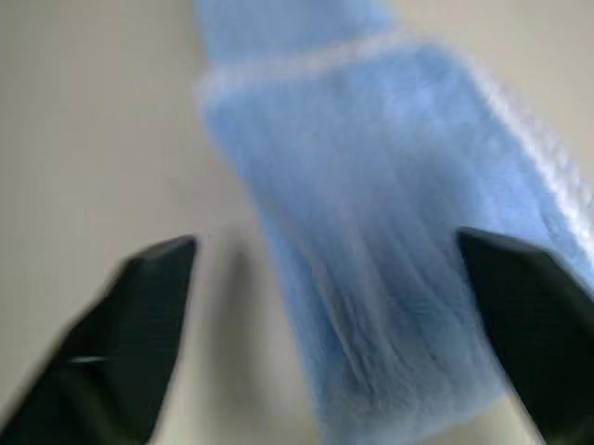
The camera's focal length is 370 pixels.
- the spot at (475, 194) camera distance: 13.5 centimeters
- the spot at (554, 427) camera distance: 6.4 centimeters
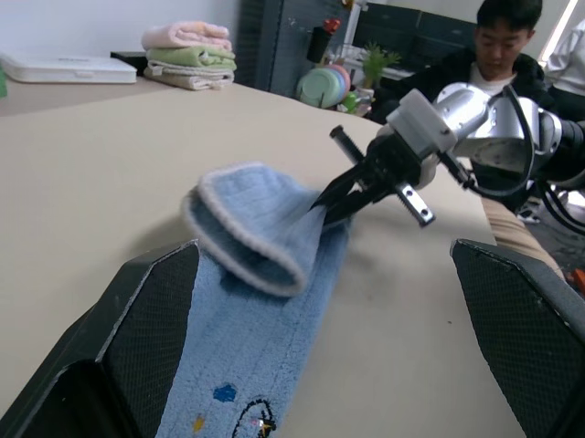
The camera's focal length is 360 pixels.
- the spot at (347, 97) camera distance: 150.3 centimeters
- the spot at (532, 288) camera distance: 6.9 centimeters
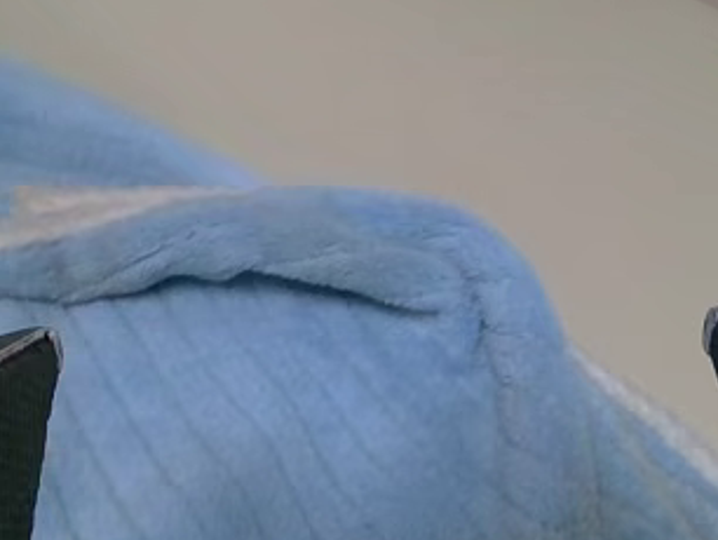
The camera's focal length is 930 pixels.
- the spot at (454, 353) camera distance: 24.2 centimeters
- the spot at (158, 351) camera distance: 22.8 centimeters
